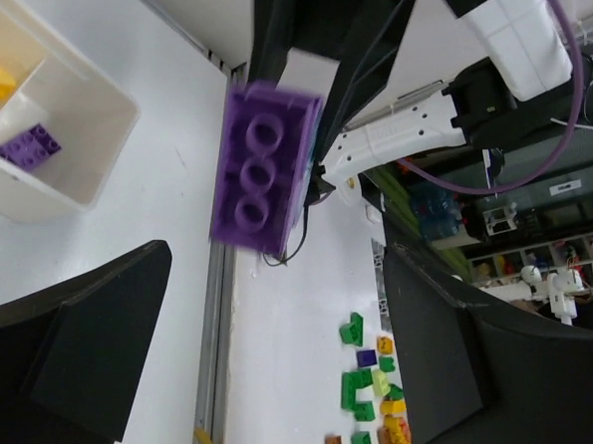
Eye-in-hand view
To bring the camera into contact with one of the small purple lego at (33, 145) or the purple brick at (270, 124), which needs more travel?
the small purple lego

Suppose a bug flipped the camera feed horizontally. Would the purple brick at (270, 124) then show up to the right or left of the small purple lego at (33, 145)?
left

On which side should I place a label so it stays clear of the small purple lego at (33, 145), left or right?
right

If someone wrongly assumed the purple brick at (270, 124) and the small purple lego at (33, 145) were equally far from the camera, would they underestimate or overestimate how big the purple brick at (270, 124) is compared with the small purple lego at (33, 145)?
overestimate

